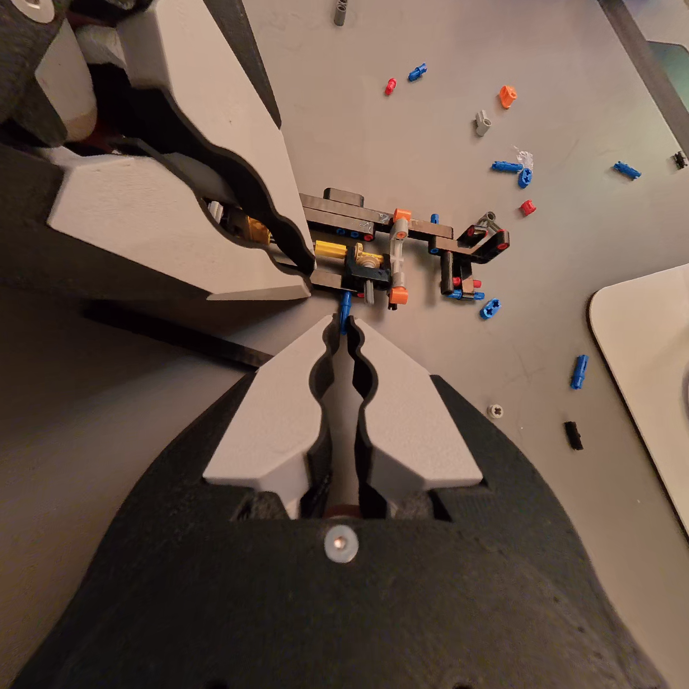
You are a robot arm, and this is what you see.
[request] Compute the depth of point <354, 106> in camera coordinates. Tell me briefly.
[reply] The distance between the lens and point <354, 106> is 195 mm.
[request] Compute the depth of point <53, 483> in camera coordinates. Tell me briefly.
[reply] The distance between the lens and point <53, 483> is 112 mm.
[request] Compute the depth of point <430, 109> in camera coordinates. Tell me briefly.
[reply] The distance between the lens and point <430, 109> is 212 mm.
